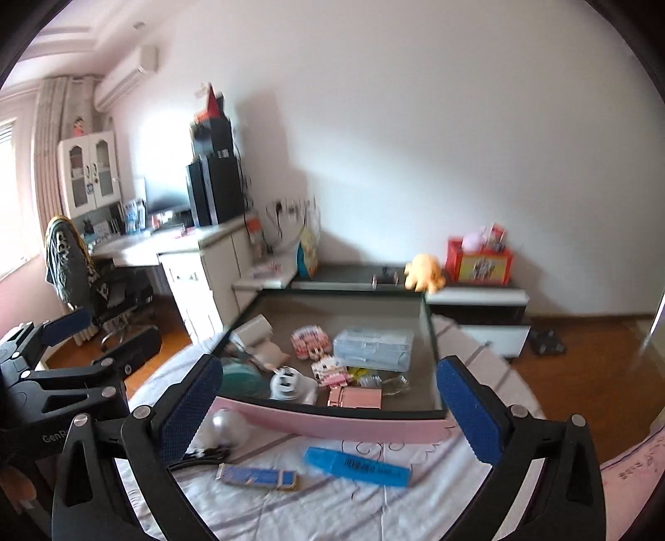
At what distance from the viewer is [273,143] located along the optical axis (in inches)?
49.12

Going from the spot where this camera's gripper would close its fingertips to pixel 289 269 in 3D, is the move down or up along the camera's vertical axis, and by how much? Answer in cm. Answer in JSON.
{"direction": "up", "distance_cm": 11.5}

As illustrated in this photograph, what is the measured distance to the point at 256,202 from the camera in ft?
4.665

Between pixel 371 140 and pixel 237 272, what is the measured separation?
97.6cm

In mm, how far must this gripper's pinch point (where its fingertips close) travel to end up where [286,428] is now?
168

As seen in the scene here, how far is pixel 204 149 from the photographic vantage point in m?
1.053

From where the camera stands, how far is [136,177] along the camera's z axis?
4.990 ft

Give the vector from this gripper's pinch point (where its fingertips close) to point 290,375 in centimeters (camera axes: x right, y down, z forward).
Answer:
(-4.1, 6.0, 12.9)

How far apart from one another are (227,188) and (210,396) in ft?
4.374

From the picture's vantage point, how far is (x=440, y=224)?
1.244m

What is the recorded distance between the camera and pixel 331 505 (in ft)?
0.547

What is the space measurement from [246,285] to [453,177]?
1192mm

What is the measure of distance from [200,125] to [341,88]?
745 mm

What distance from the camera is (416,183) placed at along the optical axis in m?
1.185

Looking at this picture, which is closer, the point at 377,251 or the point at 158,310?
the point at 377,251

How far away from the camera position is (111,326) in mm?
1340

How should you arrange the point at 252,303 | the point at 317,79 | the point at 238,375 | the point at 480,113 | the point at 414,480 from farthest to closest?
the point at 317,79, the point at 480,113, the point at 252,303, the point at 238,375, the point at 414,480

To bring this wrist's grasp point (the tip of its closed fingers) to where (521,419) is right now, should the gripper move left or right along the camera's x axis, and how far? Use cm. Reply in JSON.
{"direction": "right", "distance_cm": 6.1}

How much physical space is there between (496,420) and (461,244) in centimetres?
133.8

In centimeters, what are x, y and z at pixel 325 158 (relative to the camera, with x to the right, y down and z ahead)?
(-1.4, -66.3, 123.3)

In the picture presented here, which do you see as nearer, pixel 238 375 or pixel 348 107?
pixel 238 375

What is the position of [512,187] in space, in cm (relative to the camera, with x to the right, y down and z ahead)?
(99.5, -52.6, 104.1)

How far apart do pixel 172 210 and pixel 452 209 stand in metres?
1.683

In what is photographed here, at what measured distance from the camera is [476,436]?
6.6 centimetres

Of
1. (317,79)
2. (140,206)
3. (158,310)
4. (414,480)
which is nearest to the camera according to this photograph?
(414,480)

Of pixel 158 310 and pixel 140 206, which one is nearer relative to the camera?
pixel 140 206

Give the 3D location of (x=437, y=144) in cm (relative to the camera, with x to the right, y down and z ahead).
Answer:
(55.5, -70.9, 106.7)
